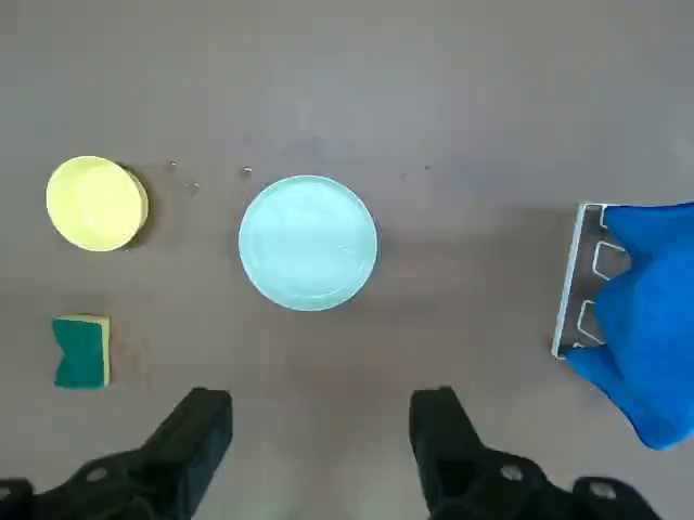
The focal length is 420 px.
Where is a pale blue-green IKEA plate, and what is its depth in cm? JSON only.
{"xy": [307, 233], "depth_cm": 57.3}
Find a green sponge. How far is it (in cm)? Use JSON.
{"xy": [80, 335], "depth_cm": 58.1}
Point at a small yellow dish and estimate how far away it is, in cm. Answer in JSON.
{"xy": [98, 205], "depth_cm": 56.0}
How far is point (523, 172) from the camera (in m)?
0.559
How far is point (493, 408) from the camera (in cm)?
63.6
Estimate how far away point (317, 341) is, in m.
0.610
